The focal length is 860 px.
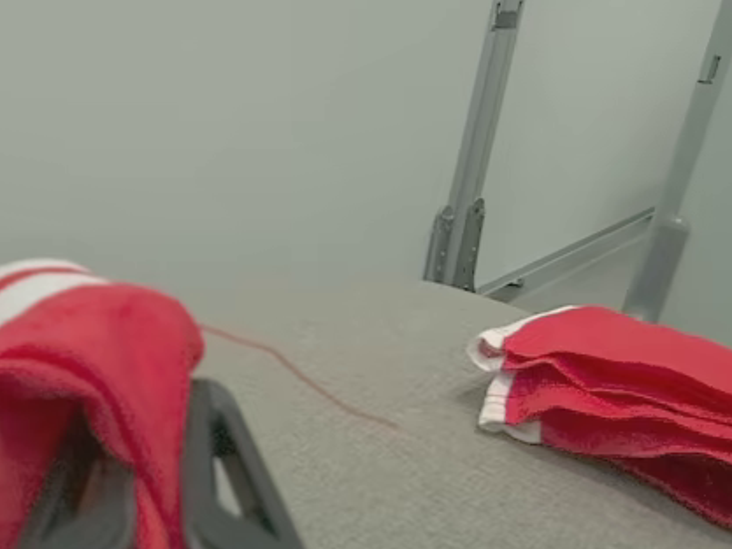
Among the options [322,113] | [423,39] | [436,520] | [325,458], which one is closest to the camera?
[436,520]

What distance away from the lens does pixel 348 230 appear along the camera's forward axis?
1103mm

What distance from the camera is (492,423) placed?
0.45 m

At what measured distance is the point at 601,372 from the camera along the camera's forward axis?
1.416 ft

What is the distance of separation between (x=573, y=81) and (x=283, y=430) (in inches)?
41.78

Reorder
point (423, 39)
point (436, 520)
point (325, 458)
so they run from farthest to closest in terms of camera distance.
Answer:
point (423, 39) → point (325, 458) → point (436, 520)

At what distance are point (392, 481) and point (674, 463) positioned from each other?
0.419 ft

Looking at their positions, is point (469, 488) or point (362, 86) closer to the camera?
point (469, 488)

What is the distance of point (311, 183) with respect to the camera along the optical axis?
3.318 ft

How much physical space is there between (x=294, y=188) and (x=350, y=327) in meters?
0.45

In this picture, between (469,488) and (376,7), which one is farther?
(376,7)

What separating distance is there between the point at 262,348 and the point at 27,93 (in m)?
0.33

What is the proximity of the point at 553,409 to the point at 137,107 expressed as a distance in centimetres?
49.5

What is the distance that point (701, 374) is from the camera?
413 mm

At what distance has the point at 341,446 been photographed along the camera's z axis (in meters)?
0.42

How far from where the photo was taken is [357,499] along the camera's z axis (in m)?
0.38

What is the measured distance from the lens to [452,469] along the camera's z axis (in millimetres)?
415

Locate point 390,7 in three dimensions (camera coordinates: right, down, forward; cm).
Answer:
(2.3, -29.6, 100.9)

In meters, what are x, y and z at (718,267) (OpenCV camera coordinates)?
(0.412, -0.005, 1.136)

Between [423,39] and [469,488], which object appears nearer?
[469,488]

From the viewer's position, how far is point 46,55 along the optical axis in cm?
67.9

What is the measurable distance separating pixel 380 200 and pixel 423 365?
63.2cm

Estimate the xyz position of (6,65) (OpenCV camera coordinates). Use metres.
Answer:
(-0.281, -0.167, 0.652)
